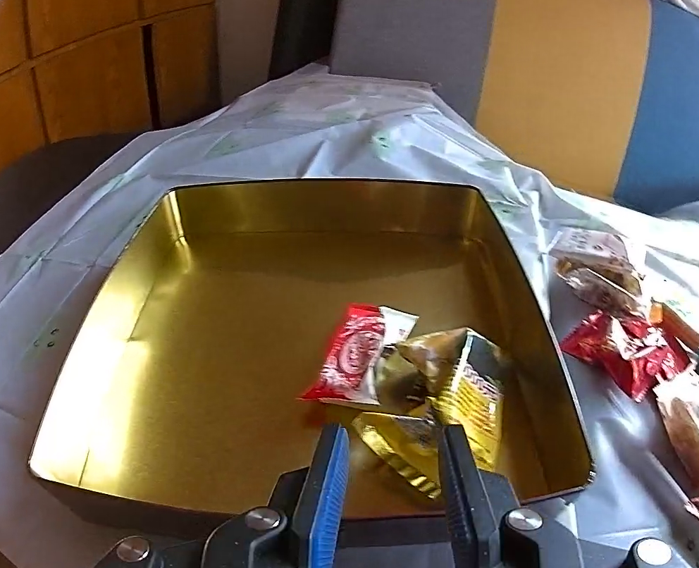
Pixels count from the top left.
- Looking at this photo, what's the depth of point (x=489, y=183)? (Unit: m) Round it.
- 0.46 m
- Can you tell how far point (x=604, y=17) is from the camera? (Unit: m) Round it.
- 0.74 m
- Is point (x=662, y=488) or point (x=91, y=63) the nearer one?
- Point (x=662, y=488)
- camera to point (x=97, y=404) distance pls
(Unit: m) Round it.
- 0.24 m
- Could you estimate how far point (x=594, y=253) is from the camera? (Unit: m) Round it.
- 0.32 m
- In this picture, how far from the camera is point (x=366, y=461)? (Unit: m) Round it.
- 0.22 m
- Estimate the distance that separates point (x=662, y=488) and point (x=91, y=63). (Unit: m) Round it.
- 1.21 m
